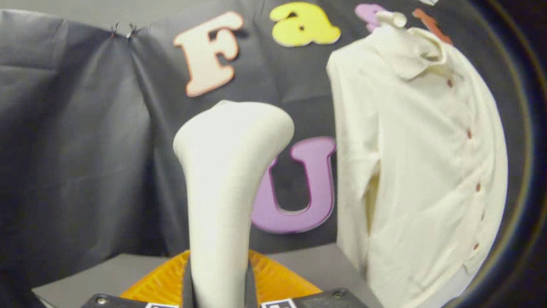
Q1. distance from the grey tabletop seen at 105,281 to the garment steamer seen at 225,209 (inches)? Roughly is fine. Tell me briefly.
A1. Straight line: 15 in.

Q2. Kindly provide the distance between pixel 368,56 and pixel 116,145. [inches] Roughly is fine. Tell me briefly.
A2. I get 25 in.

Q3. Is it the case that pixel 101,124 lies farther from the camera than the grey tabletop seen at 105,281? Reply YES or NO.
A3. YES

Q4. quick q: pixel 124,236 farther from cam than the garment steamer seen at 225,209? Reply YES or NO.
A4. YES

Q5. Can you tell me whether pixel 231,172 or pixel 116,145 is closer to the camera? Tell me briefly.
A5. Should be pixel 231,172.

